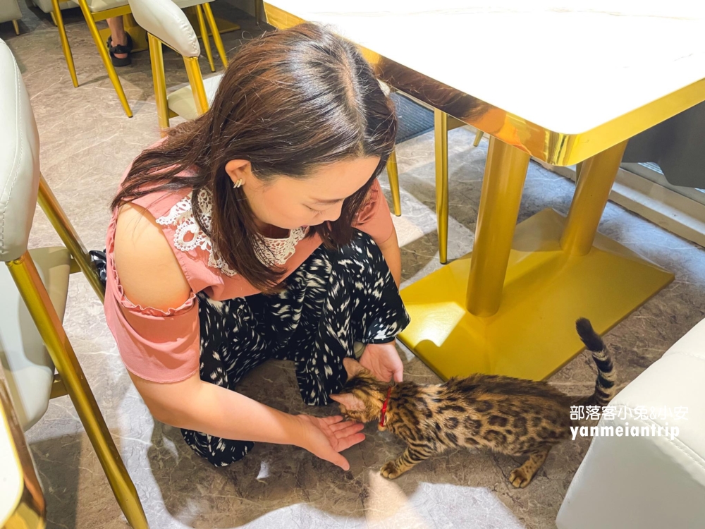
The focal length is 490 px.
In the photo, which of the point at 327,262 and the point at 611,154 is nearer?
the point at 327,262

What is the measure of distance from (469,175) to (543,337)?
82cm

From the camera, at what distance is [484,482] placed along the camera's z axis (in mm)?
1018

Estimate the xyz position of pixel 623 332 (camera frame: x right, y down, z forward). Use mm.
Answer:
(700, 176, 1277)

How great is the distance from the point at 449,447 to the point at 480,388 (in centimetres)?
13

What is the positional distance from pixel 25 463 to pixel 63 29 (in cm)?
260

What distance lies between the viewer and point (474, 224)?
1650 mm

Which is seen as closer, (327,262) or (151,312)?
(151,312)

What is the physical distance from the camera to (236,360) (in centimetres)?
106

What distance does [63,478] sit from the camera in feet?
3.36

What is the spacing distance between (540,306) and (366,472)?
619 mm

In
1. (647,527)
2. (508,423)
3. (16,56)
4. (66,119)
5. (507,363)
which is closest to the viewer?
(647,527)

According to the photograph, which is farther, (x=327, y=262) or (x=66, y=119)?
(x=66, y=119)

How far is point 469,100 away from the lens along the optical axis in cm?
65

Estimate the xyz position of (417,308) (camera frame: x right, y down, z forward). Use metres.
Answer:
(0.17, 0.12, 1.32)

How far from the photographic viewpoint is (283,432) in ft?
2.97

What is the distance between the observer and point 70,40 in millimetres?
2893

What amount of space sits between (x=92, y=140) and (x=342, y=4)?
1.58 meters

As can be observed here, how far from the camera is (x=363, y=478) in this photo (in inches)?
40.5

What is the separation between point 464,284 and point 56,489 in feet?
3.49

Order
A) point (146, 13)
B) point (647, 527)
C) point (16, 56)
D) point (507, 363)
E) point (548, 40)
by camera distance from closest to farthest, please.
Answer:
point (647, 527)
point (548, 40)
point (507, 363)
point (146, 13)
point (16, 56)

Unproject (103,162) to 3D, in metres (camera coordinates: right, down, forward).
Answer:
(-0.99, -0.41, 1.97)

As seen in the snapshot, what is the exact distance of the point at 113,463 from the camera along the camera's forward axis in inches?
32.8
